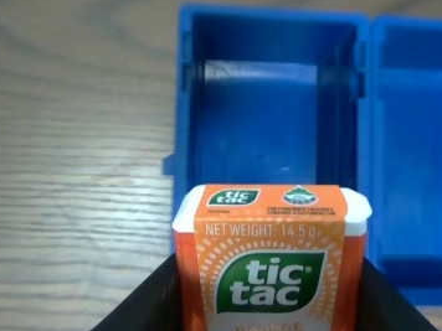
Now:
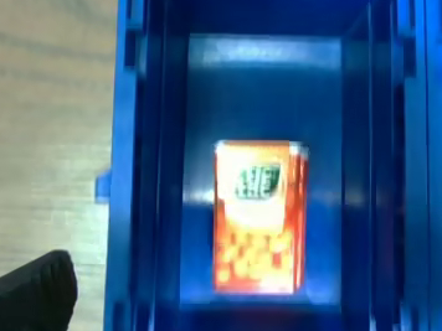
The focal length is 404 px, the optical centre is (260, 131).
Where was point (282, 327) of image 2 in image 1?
hidden
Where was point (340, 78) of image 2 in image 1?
[316, 89]
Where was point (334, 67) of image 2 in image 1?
[312, 82]
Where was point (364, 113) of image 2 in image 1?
[333, 118]
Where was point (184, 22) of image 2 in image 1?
[205, 52]
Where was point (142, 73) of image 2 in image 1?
[189, 92]
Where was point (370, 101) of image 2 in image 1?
[337, 110]
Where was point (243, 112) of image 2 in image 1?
[246, 116]
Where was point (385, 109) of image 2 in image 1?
[346, 116]
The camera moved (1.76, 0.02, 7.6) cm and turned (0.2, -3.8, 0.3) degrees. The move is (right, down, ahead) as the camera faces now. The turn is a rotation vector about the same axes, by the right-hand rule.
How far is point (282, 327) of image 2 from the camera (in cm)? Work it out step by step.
In image 1: hidden, so can't triangulate
Depth ≈ 18.7 cm
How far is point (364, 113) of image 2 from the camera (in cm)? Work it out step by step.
In image 1: (333, 118)
Lens distortion: small
Corrected for the turn = (333, 118) rotated by (-0.2, 3.8, -0.3) degrees = (361, 119)
Shift in y = 119 − 113 = 6 px, too small to triangulate
Depth ≈ 17.2 cm
